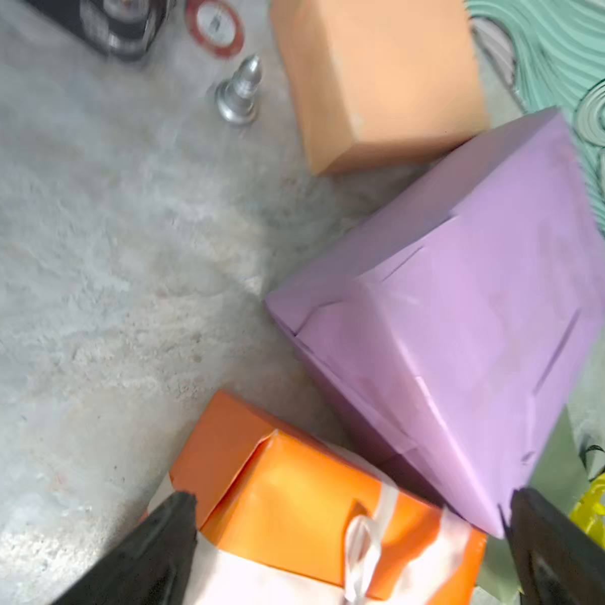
1. Measure the gap from the fingertips to the red-rimmed disc near (213, 23).
About 12.0 inches.
2. how far r the fingers from the small metal stud near (238, 98)
About 9.4 inches.
